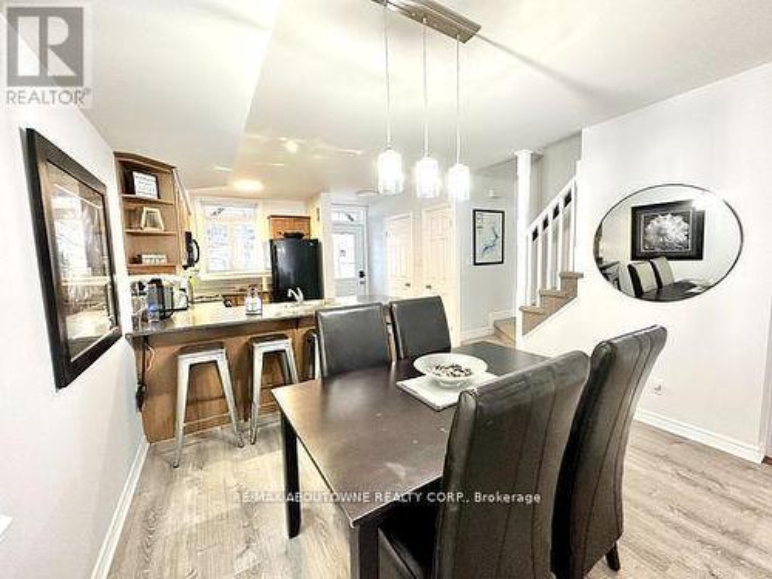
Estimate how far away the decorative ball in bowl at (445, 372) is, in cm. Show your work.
Opposite edges: (413, 367), (487, 367)
Actual span ~ 37.0 cm
Span in the image = 487 - 413 = 74 px
Focal length ~ 330 px
Distance from the camera = focal length * actual span / span in the image = 330 * 37.0 / 74 = 165.0 cm
